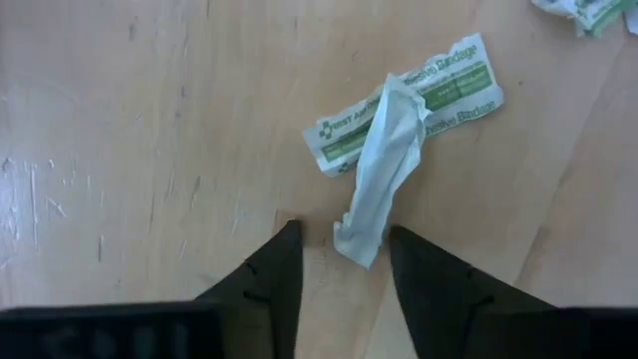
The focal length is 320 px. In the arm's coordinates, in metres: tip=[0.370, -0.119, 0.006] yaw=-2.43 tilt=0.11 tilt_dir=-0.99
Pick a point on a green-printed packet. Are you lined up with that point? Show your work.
Green-printed packet: pixel (459, 87)
Spot straight below the gripper: (351, 238)
Error right in the image ~ 0.030 m
Error up in the image ~ 0.048 m
Image right, in the arm's axes = (cos(yaw), sin(yaw)) = (cos(-2.43), sin(-2.43)) = (-0.757, -0.653)
Image up, in the arm's axes = (-sin(yaw), cos(yaw)) = (0.653, -0.757)
Move = error right * image right + error up * image up = 0.030 * (-0.757, -0.653) + 0.048 * (0.653, -0.757) = (0.009, -0.056) m
Goal = tip + move = (0.370, -0.119) + (0.009, -0.056) = (0.379, -0.175) m
Distance to move = sqrt(0.009**2 + (-0.056)**2) = 0.057 m
Lined up (within 0.02 m)? 0.057 >= 0.02, so no
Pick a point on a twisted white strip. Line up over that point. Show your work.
Twisted white strip: pixel (384, 164)
Spot straight below the gripper: (351, 238)
Error right in the image ~ 0.009 m
Error up in the image ~ 0.027 m
Image right, in the arm's axes = (cos(yaw), sin(yaw)) = (cos(-2.43), sin(-2.43)) = (-0.757, -0.653)
Image up, in the arm's axes = (-sin(yaw), cos(yaw)) = (0.653, -0.757)
Move = error right * image right + error up * image up = 0.009 * (-0.757, -0.653) + 0.027 * (0.653, -0.757) = (0.011, -0.026) m
Goal = tip + move = (0.370, -0.119) + (0.011, -0.026) = (0.381, -0.145) m
Distance to move = sqrt(0.011**2 + (-0.026)**2) = 0.028 m
Already lined up (within 0.02 m)? 0.028 >= 0.02, so no
